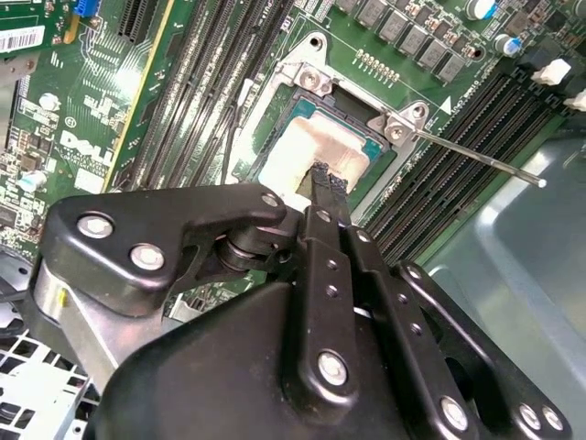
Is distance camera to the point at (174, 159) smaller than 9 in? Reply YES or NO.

YES

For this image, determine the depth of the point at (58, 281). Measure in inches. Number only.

2.7

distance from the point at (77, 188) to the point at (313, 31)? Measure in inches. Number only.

5.6

